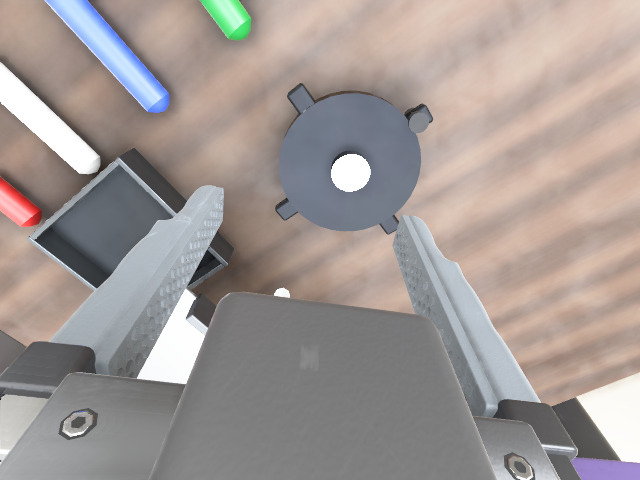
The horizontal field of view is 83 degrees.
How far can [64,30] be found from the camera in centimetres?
21.9

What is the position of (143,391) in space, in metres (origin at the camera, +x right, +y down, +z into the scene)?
(-0.028, 0.024, 0.058)

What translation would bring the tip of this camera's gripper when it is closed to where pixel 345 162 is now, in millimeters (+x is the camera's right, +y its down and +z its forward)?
(19, -36, 51)

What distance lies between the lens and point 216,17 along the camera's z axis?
0.669 feet

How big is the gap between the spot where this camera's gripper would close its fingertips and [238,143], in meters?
0.117

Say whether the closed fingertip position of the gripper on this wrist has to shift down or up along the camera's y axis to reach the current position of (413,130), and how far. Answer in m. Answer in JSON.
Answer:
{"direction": "up", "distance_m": 0.055}

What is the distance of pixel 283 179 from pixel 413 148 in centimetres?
8.4

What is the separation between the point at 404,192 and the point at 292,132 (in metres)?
0.082

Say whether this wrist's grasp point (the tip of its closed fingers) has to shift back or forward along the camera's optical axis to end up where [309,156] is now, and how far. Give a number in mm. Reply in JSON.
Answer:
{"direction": "forward", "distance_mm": 57}

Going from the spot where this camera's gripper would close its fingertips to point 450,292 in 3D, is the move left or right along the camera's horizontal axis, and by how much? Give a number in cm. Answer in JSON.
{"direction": "right", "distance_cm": 4.6}

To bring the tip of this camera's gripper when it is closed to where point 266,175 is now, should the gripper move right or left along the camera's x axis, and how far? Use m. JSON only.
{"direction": "left", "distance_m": 0.035}

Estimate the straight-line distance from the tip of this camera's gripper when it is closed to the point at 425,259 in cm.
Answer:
5.8

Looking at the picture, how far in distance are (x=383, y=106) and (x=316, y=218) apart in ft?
0.271

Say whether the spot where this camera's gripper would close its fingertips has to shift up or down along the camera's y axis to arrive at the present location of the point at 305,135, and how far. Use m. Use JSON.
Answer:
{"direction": "up", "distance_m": 0.053}

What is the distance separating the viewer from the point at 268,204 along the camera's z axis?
0.912 feet

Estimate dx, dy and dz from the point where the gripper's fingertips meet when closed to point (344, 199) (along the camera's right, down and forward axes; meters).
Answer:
(0.020, -0.016, 0.071)

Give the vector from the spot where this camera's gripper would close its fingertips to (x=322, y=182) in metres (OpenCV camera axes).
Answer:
(0.006, -0.027, 0.065)

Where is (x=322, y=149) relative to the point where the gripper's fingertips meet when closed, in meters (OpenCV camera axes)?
(0.006, -0.045, 0.055)

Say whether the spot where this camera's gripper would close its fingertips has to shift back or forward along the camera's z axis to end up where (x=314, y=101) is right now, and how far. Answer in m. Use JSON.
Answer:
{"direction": "forward", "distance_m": 0.043}

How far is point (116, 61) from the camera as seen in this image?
0.697 ft
